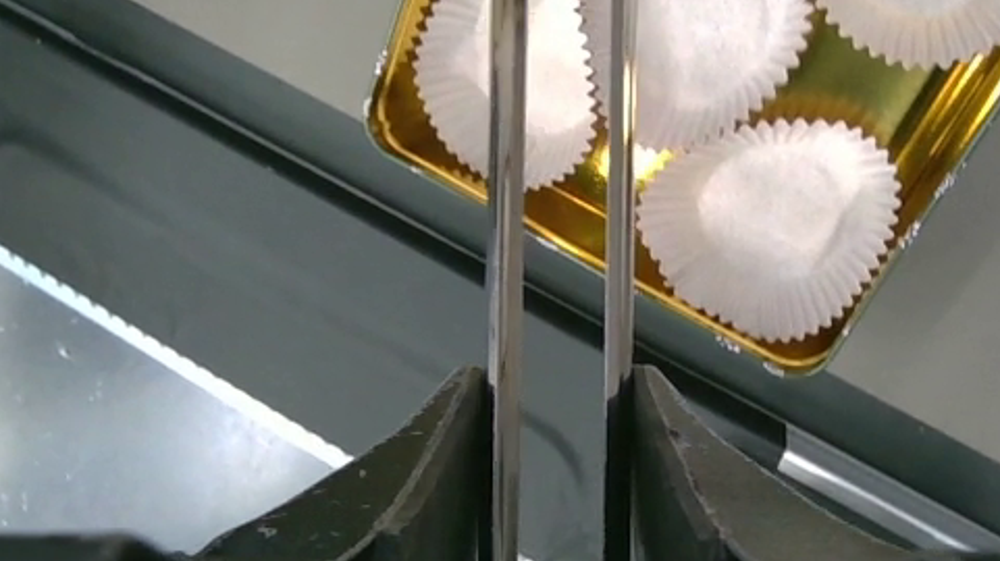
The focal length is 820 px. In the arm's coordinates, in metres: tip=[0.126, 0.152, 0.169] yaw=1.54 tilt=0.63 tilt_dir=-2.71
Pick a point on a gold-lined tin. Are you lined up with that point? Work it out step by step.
Gold-lined tin: at (926, 115)
Where the gripper would land, going straight down: (692, 205)
Offset right in the picture ≈ 0.070 m
Offset up in the picture ≈ 0.033 m
Picture right, in the arm's axes = (cos(yaw), sin(yaw)) = (cos(1.54), sin(1.54)) = (0.031, 1.000)
Picture up, in the arm's axes = (-sin(yaw), cos(yaw)) = (-1.000, 0.031)
Move = offset right * picture right + offset up * picture up = 0.070 * (0.031, 1.000) + 0.033 * (-1.000, 0.031) = (-0.031, 0.071) m
Target = tip + move = (0.126, 0.152) + (-0.031, 0.071) = (0.095, 0.223) m
Distance to move = sqrt((-0.031)^2 + 0.071^2) = 0.077 m
Lined up (within 0.02 m)? 0.077 >= 0.02, so no
